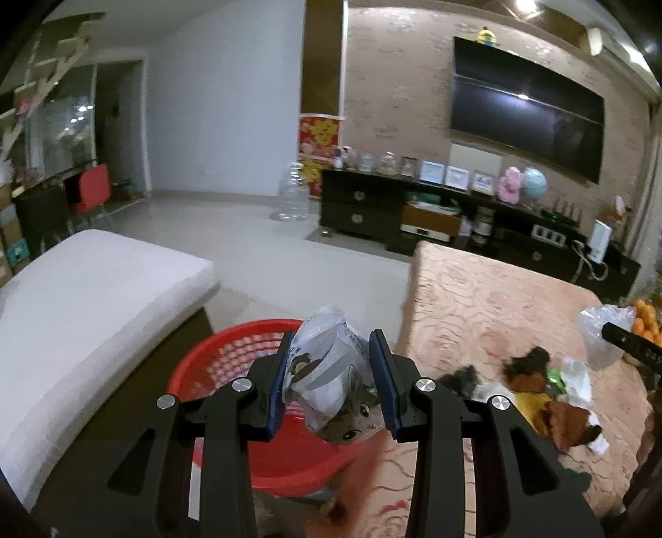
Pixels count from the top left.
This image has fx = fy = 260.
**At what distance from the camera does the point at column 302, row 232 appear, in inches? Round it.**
68 inches.

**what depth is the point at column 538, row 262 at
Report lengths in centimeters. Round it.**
111 centimeters.

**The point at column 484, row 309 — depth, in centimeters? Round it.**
44 centimeters.

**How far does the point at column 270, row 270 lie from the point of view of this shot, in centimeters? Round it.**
129 centimeters.

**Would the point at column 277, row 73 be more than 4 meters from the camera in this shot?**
No.

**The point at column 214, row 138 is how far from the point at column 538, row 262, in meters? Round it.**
2.84 meters.

